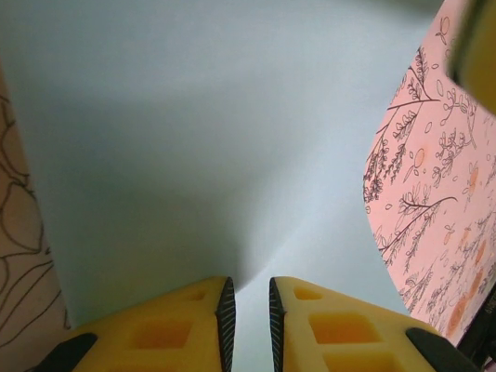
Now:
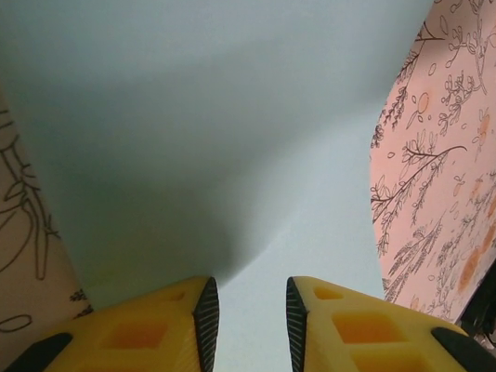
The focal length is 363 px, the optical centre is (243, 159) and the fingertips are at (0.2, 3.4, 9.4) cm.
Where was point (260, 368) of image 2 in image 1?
out of view
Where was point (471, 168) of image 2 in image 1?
[460, 218]
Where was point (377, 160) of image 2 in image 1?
[376, 211]
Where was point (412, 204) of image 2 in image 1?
[406, 252]
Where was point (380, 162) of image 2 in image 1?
[378, 213]
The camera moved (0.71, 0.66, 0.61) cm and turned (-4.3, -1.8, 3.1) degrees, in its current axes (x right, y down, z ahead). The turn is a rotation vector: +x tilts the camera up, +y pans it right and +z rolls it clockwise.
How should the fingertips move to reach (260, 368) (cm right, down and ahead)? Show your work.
In image 1: out of view, so can't triangulate
Depth ≈ 12.1 cm
Right of the camera = (x - centre x) × depth / focal length = (260 - 243) × 12.1 / 363 = 0.6 cm
Down from the camera = (y - centre y) × depth / focal length = (368 - 159) × 12.1 / 363 = 7.0 cm
Offset = (right, down, depth) - fingertips = (0.6, 7.0, 12.1) - (0.2, 3.4, 9.4) = (0.4, 3.6, 2.7) cm
Between the fingers? no
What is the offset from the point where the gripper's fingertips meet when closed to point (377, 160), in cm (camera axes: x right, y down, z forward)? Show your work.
In image 1: (376, 211)
Lens distortion: small
Corrected for the turn = (376, 211) rotated by (4.3, 1.8, -3.1) degrees = (390, 176)
Parallax in y = 176 - 160 = 16 px
Pixels from centre = 176 - 159 = 17 px
Depth = (focal length × move down - pixels from centre × move ahead) / parallax = (363 × 0.66 - 17 × 0.61) / 16 = (239.58 - 10.37) / 16 = 229.21 / 16 = 14.3 cm
Right of the camera = (x - centre x) × depth / focal length = (377 - 243) × 14.3 / 363 = 5.3 cm
Down from the camera = (y - centre y) × depth / focal length = (160 - 159) × 14.3 / 363 = 0.0 cm
Offset = (right, down, depth) - fingertips = (5.3, 0.0, 14.3) - (0.2, 3.4, 9.4) = (5.1, -3.4, 4.9) cm
Between the fingers? no
